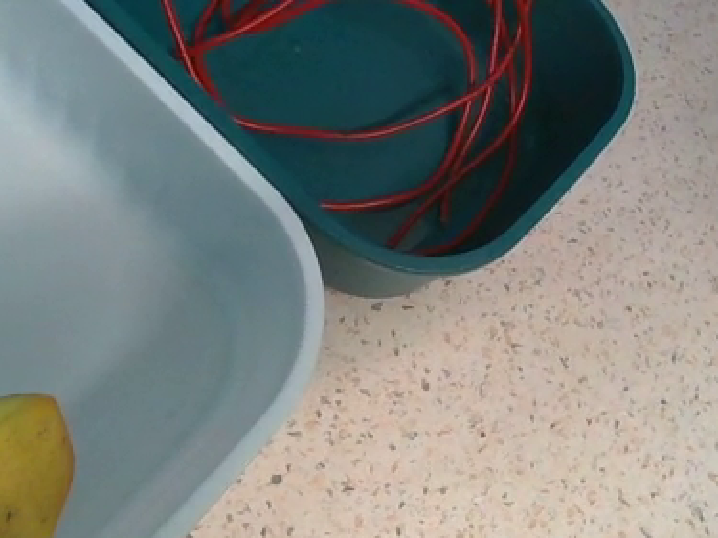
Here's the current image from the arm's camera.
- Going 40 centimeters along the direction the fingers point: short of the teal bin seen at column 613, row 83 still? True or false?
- false
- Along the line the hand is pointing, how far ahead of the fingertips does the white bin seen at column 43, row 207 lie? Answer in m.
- 0.151 meters more.
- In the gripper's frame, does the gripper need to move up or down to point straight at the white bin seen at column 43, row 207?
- Move down.
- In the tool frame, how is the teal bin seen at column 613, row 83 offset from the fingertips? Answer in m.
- It's 0.070 meters right, 0.032 meters down and 0.214 meters forward.
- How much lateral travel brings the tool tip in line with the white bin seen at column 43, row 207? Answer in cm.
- Probably 13.5 centimeters left.
